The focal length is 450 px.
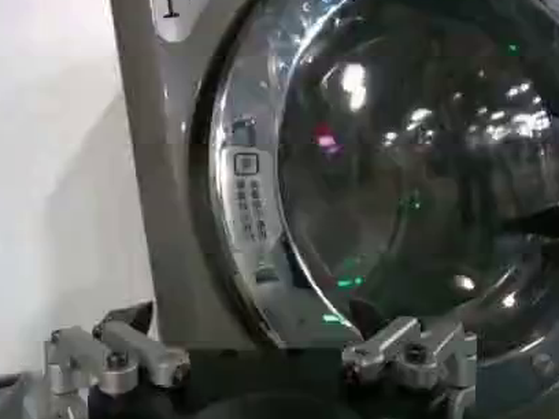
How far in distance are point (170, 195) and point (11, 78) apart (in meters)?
0.867

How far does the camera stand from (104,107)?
1116 millimetres

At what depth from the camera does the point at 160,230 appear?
0.485m

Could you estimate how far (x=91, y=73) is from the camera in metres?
1.109

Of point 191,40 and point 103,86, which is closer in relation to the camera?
point 191,40

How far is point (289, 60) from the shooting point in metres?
0.452

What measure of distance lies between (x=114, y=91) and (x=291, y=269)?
89.0 cm

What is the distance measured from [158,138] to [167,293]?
170mm

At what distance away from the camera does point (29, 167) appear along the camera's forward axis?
41.98 inches

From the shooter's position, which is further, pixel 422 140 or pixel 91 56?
pixel 91 56

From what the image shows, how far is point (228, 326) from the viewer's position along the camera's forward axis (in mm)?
473

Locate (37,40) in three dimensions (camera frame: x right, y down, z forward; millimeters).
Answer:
(-616, -432, 1079)

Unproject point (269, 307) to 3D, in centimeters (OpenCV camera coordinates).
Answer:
(-1.1, 9.3, 43.4)

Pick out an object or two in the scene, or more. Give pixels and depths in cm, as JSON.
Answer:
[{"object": "door", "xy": [440, 154], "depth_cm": 55.0}]

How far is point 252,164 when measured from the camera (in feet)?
1.436

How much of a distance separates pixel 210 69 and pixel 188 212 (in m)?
0.155

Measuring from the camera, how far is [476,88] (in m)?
0.540
